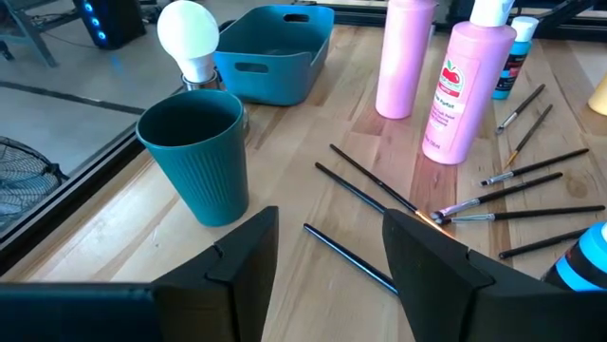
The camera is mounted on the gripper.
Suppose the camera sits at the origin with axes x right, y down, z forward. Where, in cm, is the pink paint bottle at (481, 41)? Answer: (14.1, -10.5, 24.3)
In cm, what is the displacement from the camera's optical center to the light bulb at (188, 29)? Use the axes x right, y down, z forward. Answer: (-11.2, -13.7, 29.1)
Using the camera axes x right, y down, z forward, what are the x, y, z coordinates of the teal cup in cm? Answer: (-10.4, -4.0, 27.8)
